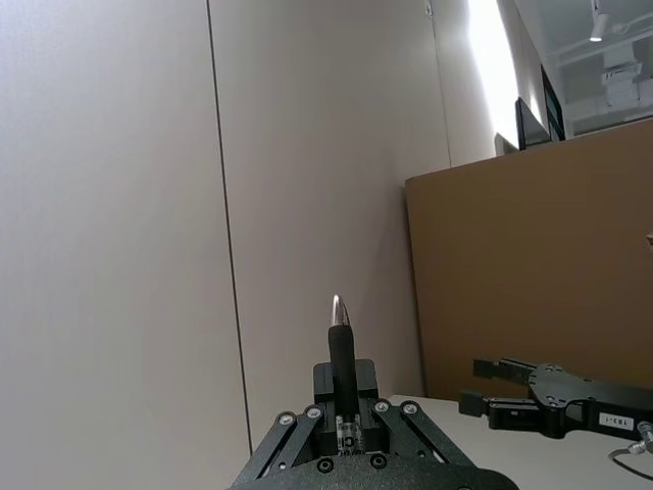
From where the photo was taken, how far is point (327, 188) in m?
0.801

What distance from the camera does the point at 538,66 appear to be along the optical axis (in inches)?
121.15

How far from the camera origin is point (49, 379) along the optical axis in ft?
1.289

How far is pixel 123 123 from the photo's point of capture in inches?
18.98

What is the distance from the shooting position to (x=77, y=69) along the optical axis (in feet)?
1.455

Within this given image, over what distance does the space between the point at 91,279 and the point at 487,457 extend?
2.077ft

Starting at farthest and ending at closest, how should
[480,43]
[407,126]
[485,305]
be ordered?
[480,43] > [407,126] > [485,305]

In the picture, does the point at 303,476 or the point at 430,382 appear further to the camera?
the point at 430,382

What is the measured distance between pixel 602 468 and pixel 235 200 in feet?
2.269

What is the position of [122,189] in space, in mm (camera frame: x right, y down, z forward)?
(-243, -59, 474)

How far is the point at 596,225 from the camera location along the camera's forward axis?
790 mm

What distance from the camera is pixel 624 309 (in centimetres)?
76.2

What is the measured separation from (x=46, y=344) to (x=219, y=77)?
0.427 m

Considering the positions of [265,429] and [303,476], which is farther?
[265,429]

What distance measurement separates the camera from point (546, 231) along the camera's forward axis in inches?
33.38

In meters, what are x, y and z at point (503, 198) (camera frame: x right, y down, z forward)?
(0.396, -0.091, 0.904)

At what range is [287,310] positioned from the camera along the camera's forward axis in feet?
2.212

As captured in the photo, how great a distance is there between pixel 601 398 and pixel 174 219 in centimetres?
48.8

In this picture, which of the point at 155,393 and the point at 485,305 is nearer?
the point at 155,393

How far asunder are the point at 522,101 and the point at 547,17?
1178mm

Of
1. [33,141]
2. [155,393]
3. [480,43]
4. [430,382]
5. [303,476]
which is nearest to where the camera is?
[303,476]

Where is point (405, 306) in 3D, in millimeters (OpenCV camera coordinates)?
(196, 171, 1015)

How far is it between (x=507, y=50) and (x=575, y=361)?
2.091 m
